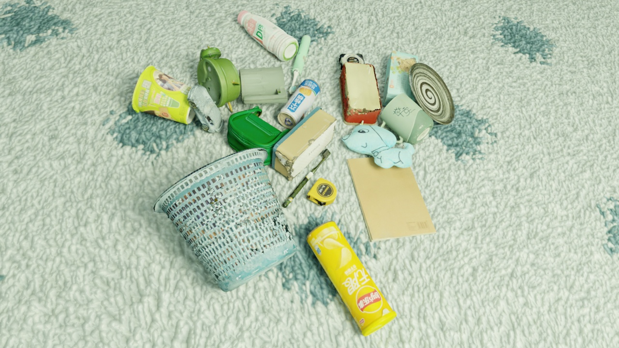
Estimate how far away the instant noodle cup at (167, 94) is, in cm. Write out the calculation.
Endpoints: (132, 98), (195, 113)
Real span ≈ 14.7 cm
Span in the image = √((195 - 132)² + (113 - 98)²) = 65 px
Focal length ≈ 440 px
Depth = focal length × real span / span in the image = 440 × 14.7 / 65 = 99.5 cm
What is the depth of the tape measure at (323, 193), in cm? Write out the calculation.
Endpoints: (331, 182), (315, 203)
Real span ≈ 5.7 cm
Span in the image = √((331 - 315)² + (203 - 182)²) = 26 px
Depth = focal length × real span / span in the image = 440 × 5.7 / 26 = 96.5 cm
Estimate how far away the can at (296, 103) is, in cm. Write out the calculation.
Endpoints: (316, 82), (282, 126)
Real span ≈ 13.5 cm
Span in the image = √((316 - 282)² + (126 - 82)²) = 56 px
Depth = focal length × real span / span in the image = 440 × 13.5 / 56 = 106.1 cm
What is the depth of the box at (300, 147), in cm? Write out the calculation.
Endpoints: (275, 170), (333, 116)
Real span ≈ 17.7 cm
Span in the image = √((333 - 275)² + (170 - 116)²) = 79 px
Depth = focal length × real span / span in the image = 440 × 17.7 / 79 = 98.6 cm
